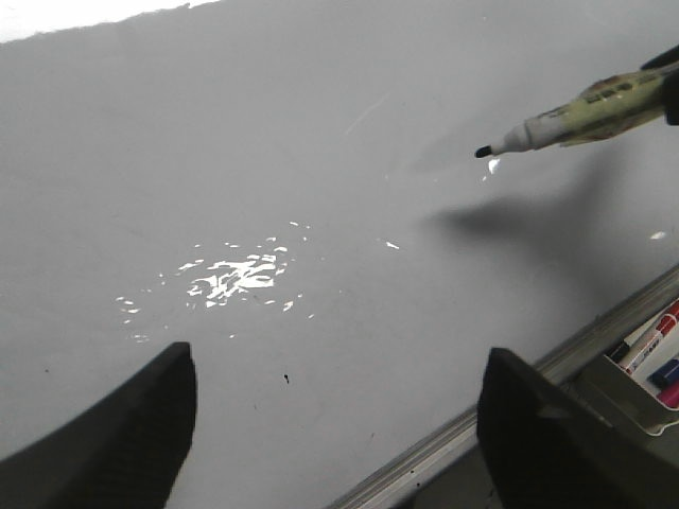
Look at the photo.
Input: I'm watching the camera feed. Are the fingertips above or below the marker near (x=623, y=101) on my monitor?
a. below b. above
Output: a.
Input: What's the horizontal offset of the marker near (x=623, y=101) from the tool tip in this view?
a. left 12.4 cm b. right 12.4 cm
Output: b.
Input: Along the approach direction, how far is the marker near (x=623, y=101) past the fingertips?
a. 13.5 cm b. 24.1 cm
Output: a.
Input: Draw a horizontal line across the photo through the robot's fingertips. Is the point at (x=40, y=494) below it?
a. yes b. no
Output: a.
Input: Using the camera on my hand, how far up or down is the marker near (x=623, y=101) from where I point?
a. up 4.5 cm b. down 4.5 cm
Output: a.
